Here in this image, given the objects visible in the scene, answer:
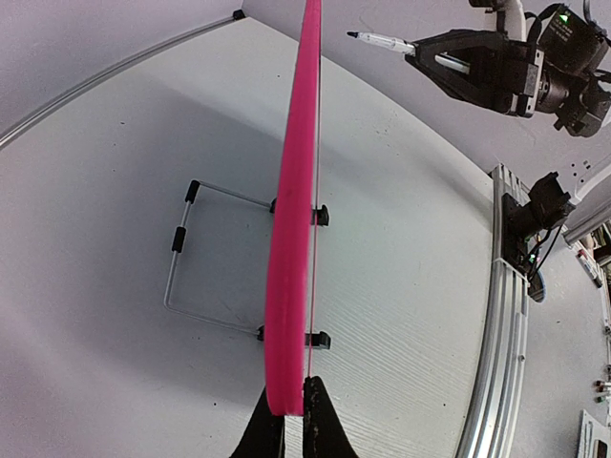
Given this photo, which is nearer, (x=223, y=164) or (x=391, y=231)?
(x=223, y=164)

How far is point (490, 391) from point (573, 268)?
52.9 cm

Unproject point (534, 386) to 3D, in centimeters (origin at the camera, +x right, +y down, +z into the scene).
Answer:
(39.1, 27.0, 39.0)

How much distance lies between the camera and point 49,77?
35.2 centimetres

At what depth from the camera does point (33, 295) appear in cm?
24.5

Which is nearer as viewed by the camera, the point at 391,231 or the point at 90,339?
the point at 90,339

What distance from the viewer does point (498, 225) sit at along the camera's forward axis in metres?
0.562

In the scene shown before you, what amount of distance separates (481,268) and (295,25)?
2.190 feet

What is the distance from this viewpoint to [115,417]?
224 mm

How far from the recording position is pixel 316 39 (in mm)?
96

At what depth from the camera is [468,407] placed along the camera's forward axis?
34.7 cm

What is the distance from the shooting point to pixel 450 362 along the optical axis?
0.374 m

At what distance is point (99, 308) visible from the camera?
26.8cm

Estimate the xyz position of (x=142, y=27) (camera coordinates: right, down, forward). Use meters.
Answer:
(-0.281, -0.355, 0.470)

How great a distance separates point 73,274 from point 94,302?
40mm

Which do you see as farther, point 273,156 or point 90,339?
point 273,156

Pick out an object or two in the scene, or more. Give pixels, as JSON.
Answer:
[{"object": "thin wire stand", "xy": [179, 239]}]

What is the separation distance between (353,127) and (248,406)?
474 mm
